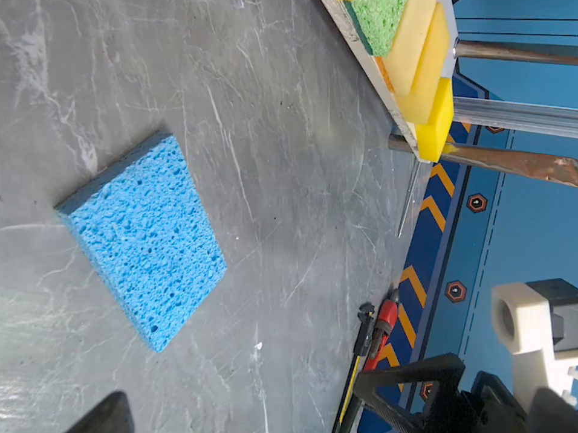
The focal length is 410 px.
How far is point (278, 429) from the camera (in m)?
0.49
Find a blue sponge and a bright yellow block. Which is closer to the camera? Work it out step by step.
Blue sponge: at (135, 217), depth ≈ 24.1 cm
Bright yellow block: at (416, 104), depth ≈ 44.3 cm
Depths: 24.1 < 44.3
Answer: blue sponge
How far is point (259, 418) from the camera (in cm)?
44.2
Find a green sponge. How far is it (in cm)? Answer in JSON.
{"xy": [376, 6], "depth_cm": 31.3}
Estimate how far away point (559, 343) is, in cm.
22.6
